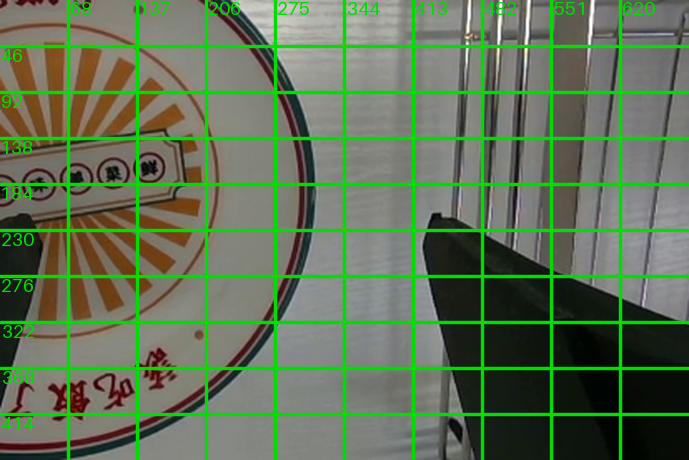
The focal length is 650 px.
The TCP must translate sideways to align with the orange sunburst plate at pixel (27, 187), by 8.0 cm left.
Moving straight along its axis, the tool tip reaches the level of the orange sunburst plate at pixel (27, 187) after 6.7 cm.
